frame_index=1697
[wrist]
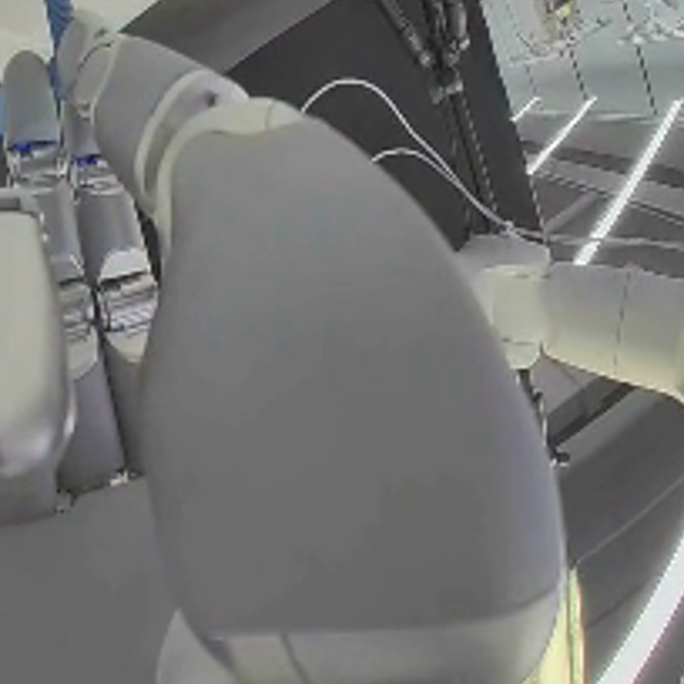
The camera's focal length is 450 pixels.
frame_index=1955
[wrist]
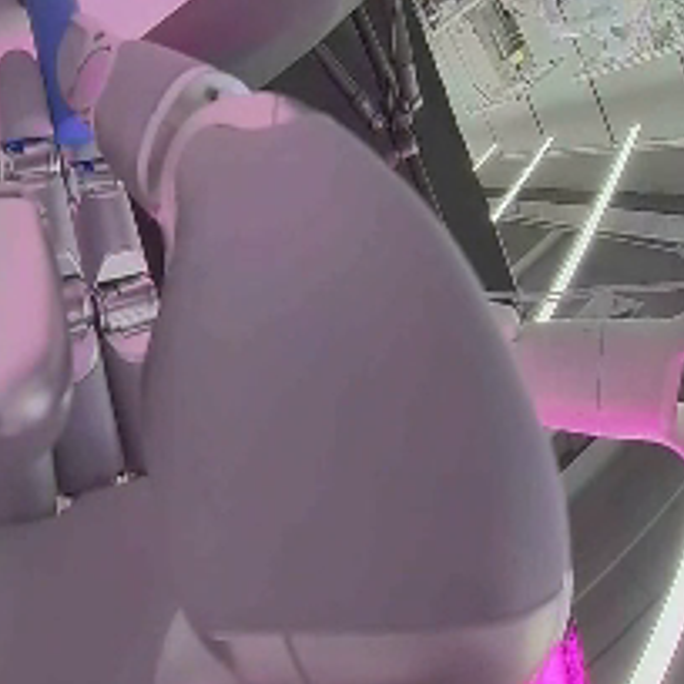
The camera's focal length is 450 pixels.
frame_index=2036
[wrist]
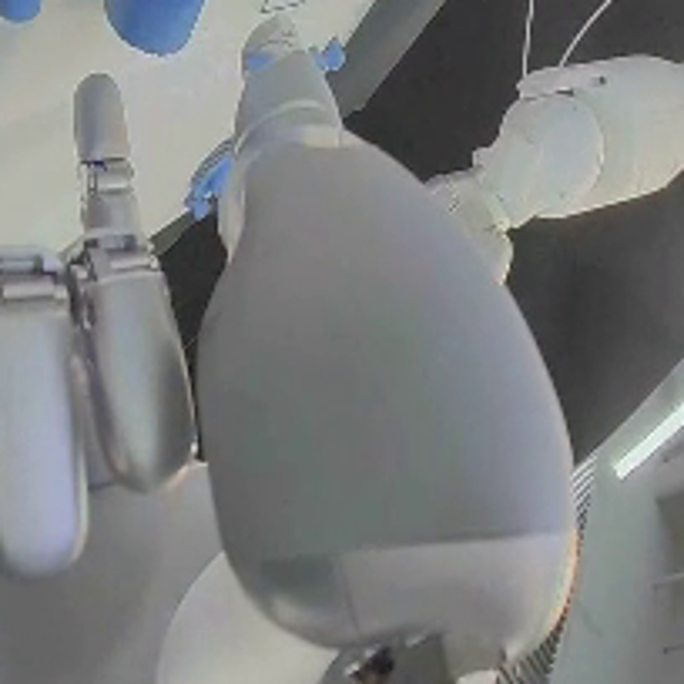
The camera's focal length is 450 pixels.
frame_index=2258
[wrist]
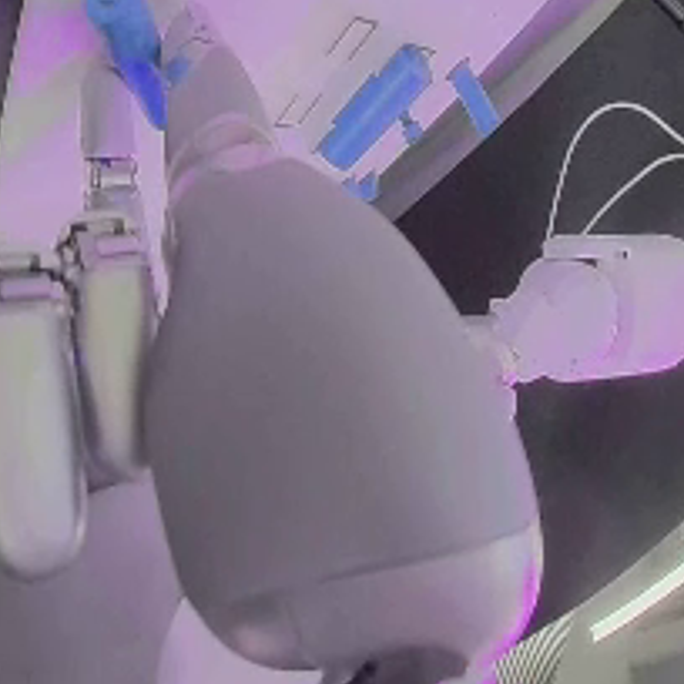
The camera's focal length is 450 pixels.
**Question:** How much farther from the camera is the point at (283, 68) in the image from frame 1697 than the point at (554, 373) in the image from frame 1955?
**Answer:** 6.5 inches

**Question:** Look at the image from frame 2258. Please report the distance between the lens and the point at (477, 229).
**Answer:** 32.0 inches

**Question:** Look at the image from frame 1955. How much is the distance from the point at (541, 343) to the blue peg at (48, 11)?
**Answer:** 18.3 inches

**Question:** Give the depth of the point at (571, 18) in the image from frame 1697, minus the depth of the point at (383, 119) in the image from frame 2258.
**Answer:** 116.4 inches

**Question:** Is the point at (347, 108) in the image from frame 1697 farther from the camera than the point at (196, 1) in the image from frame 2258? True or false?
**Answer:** true

